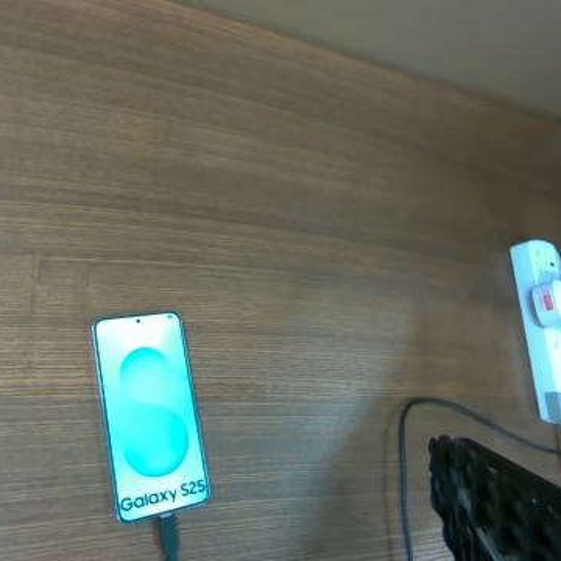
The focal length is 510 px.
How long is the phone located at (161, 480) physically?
That's around 143 millimetres.
